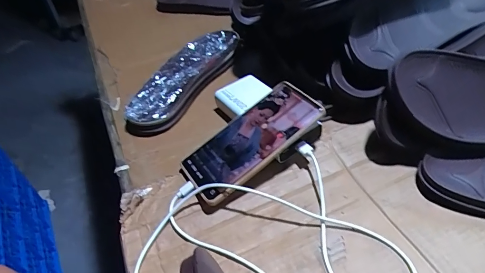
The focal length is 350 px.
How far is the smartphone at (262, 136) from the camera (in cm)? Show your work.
Edges: (194, 187), (308, 95)
True size parallel to the image plane ≈ 16.8 cm
Size in the image = √((308 − 194)² + (187 − 95)²) = 146 px
Depth = focal length × true size ÷ size in the image = 350 × 16.8 ÷ 146 = 40.3 cm
